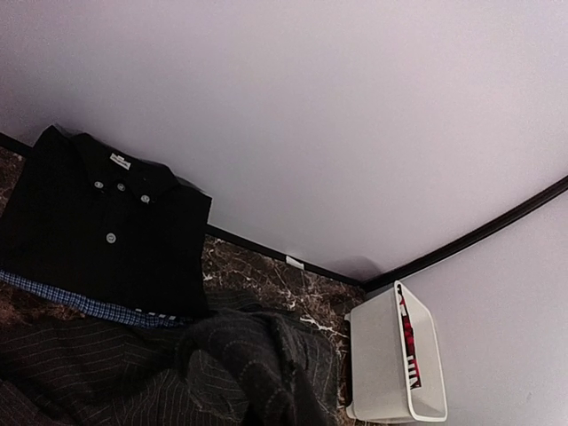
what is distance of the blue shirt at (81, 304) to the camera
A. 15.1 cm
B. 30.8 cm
B. 30.8 cm
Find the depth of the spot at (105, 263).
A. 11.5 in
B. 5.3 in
A. 11.5 in
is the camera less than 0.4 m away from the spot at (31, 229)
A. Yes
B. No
A. Yes
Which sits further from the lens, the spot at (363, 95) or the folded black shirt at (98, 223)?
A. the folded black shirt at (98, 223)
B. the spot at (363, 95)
B. the spot at (363, 95)
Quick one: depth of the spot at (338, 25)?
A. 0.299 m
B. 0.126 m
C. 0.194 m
A. 0.299 m
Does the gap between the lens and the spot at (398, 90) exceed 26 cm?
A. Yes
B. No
A. Yes
